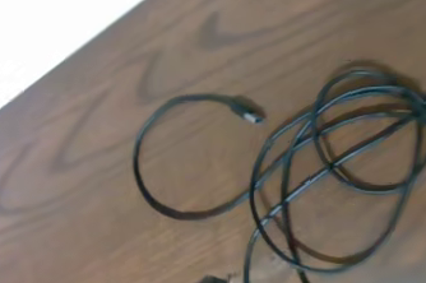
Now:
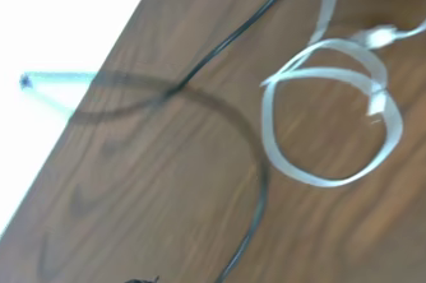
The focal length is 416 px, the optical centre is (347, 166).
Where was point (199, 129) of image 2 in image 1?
[398, 5]
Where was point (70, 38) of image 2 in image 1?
out of view
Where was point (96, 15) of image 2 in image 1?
out of view
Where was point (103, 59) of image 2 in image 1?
out of view
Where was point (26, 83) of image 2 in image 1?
out of view
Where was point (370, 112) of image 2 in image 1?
out of view
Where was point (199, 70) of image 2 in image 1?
out of view
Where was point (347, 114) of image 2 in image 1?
out of view
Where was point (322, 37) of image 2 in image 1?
out of view
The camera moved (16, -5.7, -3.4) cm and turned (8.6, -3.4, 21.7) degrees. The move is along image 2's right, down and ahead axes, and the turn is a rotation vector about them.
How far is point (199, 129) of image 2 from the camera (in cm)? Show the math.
In image 1: (398, 5)
Lens distortion: small
Without the rotation = (398, 5) rotated by (-8.6, 3.4, -21.7) degrees = (370, 60)
Shift in x = 370 − 199 = 171 px
Pixels from centre = 370 − 347 = 23 px
Depth = (focal length × move right − pixels from centre × move ahead) / shift = (416 × 16 − 23 × (-3.4)) / 171 = (6656 − (-78.2)) / 171 = 6734.2 / 171 = 39.4 cm
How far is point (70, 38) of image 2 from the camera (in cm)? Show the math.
In image 1: out of view, so can't triangulate
Depth by eye ≈ 40.6 cm
